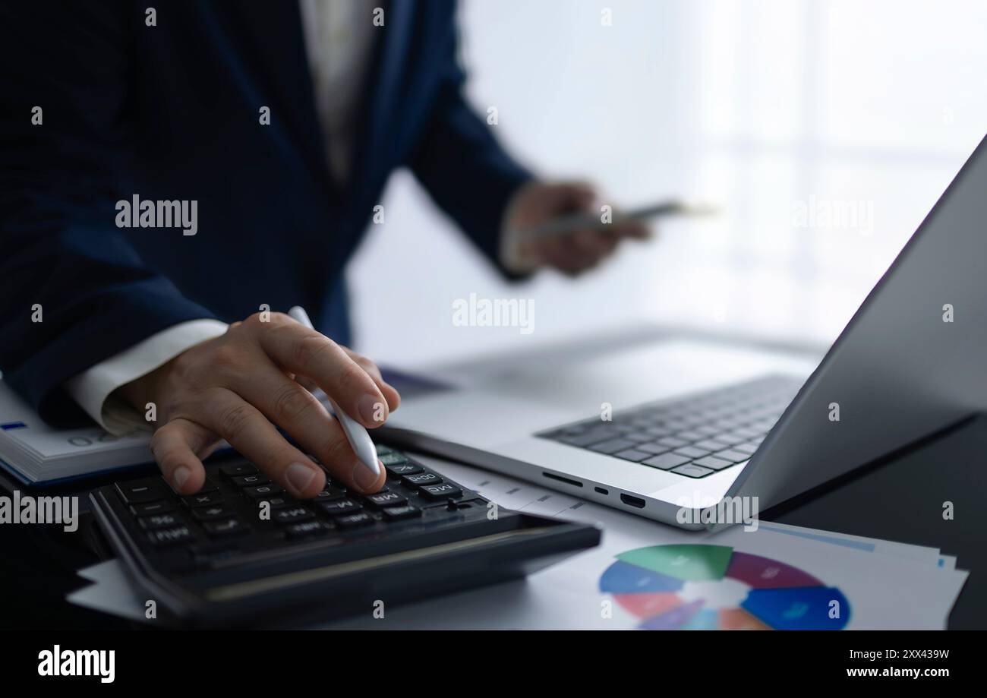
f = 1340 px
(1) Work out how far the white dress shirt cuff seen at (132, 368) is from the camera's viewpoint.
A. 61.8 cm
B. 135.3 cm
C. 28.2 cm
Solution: A
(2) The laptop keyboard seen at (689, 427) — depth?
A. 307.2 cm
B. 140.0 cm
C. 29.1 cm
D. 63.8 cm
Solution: D
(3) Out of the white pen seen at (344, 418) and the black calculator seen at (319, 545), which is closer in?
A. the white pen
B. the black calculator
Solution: B
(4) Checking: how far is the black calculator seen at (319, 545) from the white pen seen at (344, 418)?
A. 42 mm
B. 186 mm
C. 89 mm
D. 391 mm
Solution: C
